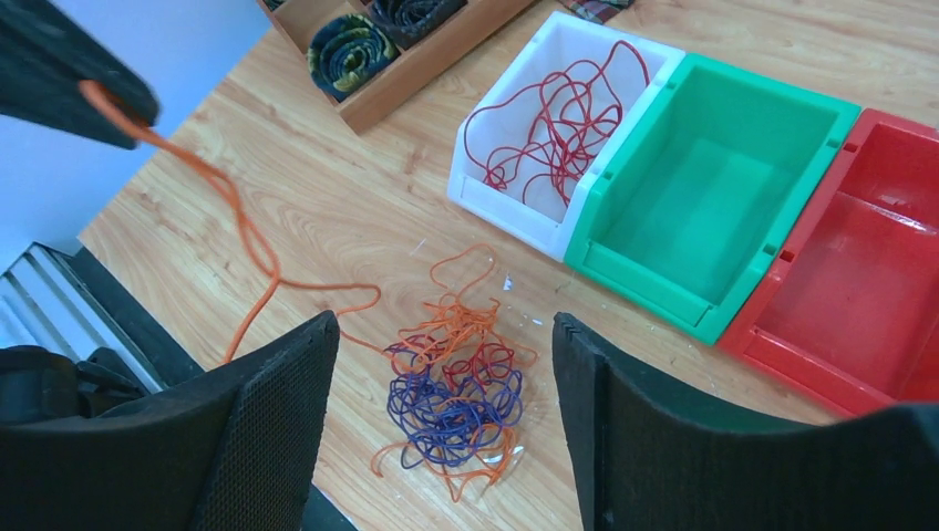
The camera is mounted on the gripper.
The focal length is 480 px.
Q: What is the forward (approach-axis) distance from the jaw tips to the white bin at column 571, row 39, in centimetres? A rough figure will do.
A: about 33 cm
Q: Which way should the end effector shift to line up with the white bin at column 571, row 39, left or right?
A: right
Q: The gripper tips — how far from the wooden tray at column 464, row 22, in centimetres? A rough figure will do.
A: about 42 cm
